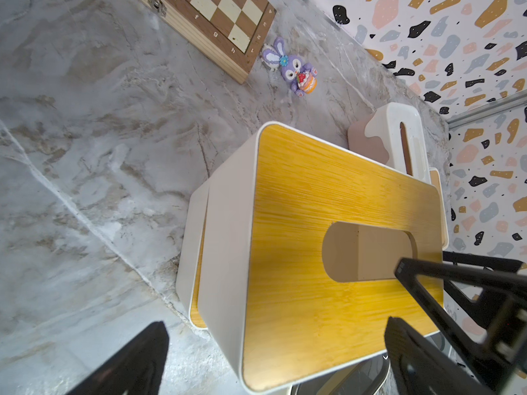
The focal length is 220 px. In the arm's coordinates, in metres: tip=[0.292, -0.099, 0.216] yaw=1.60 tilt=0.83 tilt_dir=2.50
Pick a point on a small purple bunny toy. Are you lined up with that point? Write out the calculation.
Small purple bunny toy: pixel (297, 73)
Where the gripper would land if it went straight down: (261, 321)
Offset right in the image ≈ 0.149 m
Offset up in the image ≈ 0.282 m
Image right, in the arm's axes = (cos(yaw), sin(yaw)) = (cos(1.60), sin(1.60)) = (-0.029, 1.000)
Image up, in the arm's axes = (-sin(yaw), cos(yaw)) = (-1.000, -0.029)
Move = offset right * image right + offset up * image up = 0.149 * (-0.029, 1.000) + 0.282 * (-1.000, -0.029) = (-0.286, 0.141) m
New position = tip + move = (0.292, -0.099) + (-0.286, 0.141) = (0.006, 0.042) m
Length of the move = sqrt((-0.286)^2 + 0.141^2) = 0.319 m
Lined up (within 0.02 m)? 0.319 >= 0.02, so no
